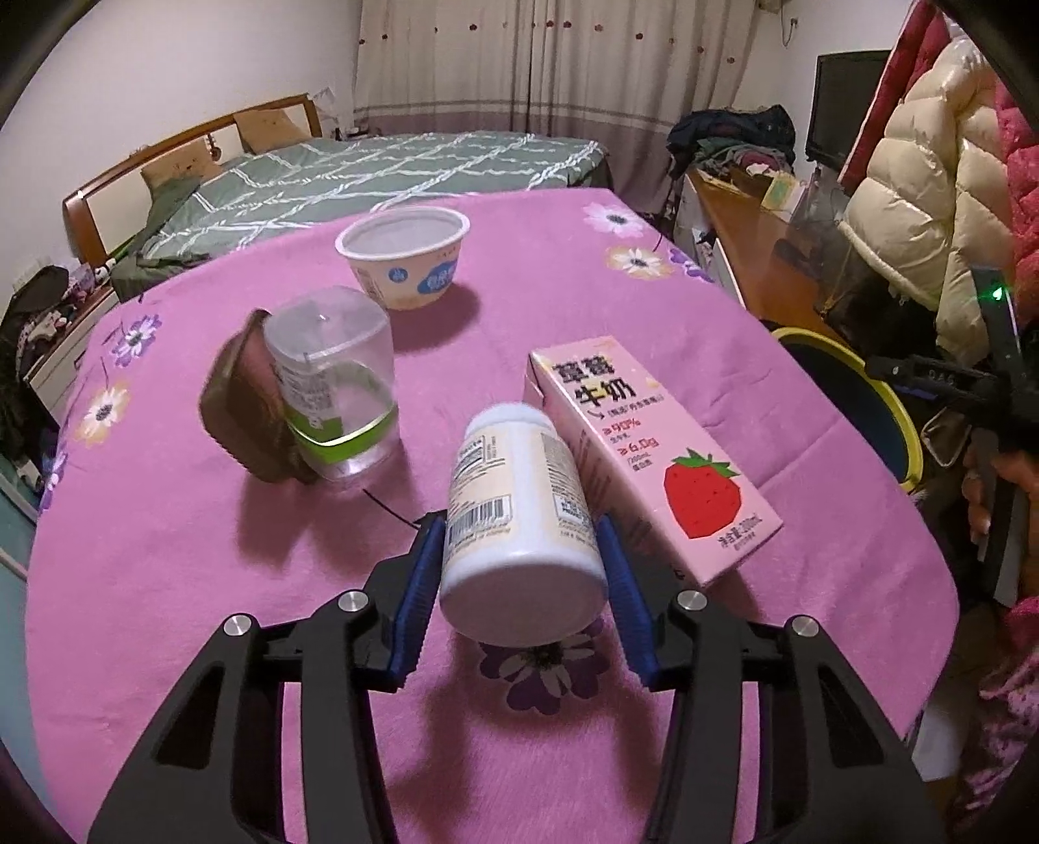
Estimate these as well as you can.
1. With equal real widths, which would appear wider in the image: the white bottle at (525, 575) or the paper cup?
The white bottle.
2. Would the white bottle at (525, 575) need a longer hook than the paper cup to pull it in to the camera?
No.
